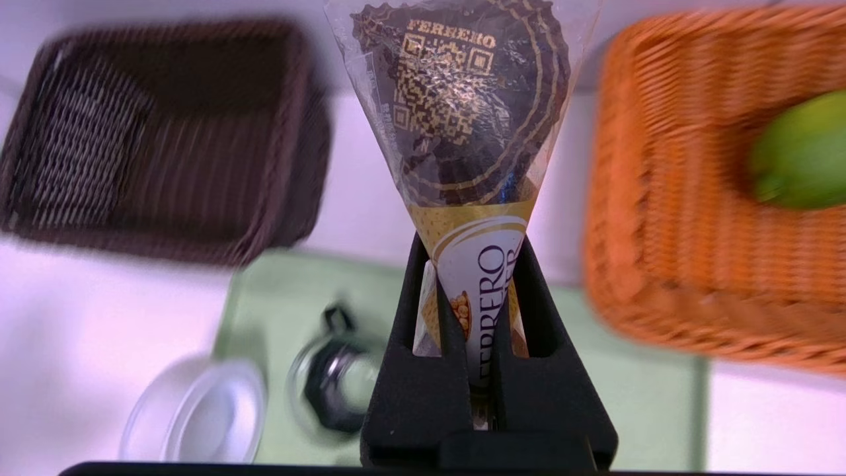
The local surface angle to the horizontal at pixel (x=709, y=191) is 0 degrees.
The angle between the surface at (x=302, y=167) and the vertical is 19 degrees.
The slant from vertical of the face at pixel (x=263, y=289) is 87 degrees.
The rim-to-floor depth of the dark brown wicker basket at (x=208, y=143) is 0.099 metres.
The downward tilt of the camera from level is 67 degrees.
